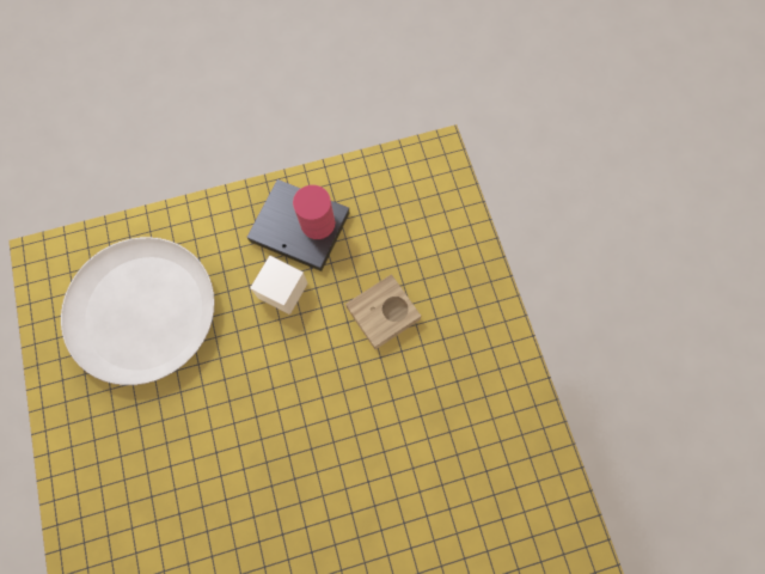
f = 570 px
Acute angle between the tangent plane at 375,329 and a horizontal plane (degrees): 0
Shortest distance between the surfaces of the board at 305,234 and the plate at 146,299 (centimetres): 6.5
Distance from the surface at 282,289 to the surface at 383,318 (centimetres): 12.6
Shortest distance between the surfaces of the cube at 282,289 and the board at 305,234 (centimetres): 1.8
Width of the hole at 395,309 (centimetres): 3.3
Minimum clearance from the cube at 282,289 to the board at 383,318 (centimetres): 5.9
